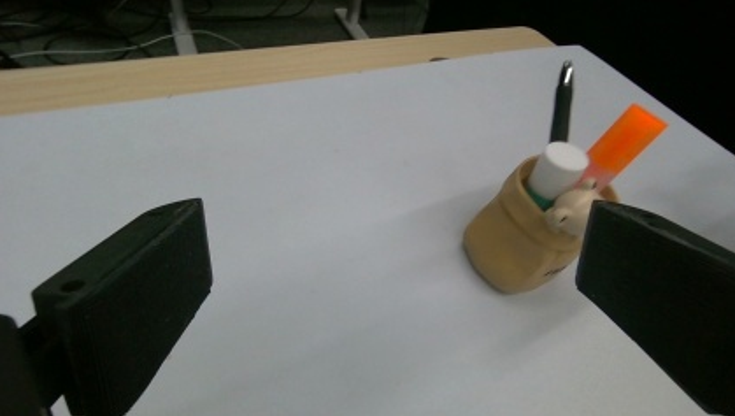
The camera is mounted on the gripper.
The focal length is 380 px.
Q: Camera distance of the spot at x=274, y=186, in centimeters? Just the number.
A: 30.6
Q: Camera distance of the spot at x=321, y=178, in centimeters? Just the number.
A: 32.2
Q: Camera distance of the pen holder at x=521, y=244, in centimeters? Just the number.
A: 24.8
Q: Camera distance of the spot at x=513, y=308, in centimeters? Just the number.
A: 27.7
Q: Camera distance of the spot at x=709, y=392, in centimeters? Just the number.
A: 6.5
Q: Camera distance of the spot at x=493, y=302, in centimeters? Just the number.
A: 27.7
